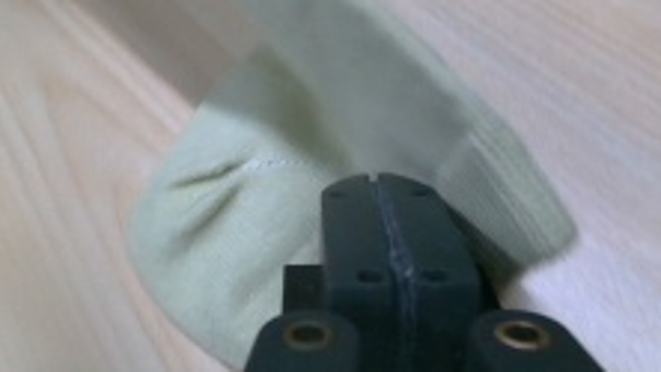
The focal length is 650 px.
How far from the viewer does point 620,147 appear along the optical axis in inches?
4.42

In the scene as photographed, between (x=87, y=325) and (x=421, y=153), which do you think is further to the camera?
(x=87, y=325)

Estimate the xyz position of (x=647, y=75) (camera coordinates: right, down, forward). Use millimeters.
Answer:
(57, -20, 116)

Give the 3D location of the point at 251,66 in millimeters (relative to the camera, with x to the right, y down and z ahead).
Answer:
(-17, -25, 136)

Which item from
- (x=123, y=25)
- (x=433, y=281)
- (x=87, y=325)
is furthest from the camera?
(x=123, y=25)

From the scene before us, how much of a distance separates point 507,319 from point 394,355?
0.014m

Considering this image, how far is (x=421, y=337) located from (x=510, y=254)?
2.1 cm

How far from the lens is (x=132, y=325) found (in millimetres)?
124

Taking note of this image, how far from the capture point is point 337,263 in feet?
0.266

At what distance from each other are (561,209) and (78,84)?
0.116 metres

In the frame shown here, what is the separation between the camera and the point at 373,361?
0.253ft

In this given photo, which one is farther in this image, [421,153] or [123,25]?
[123,25]

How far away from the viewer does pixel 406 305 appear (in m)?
0.077

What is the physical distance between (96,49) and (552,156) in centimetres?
11.3

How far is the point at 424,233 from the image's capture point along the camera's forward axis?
87 mm

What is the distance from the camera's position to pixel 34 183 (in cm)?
14.8

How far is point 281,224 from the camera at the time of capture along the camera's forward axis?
103 millimetres

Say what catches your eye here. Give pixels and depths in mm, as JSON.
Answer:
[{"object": "sock", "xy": [284, 58], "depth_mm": 123}]
